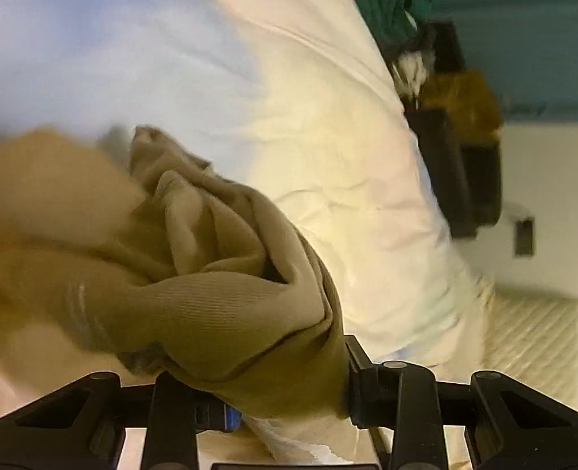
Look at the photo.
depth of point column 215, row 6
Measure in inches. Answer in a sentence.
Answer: The camera sees point column 215, row 6 at a depth of 14.1 inches.
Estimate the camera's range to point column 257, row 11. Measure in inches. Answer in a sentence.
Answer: Looking through the camera, point column 257, row 11 is about 16.2 inches away.
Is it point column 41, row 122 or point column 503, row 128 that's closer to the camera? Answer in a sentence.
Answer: Of point column 41, row 122 and point column 503, row 128, the shallower in depth is point column 41, row 122.
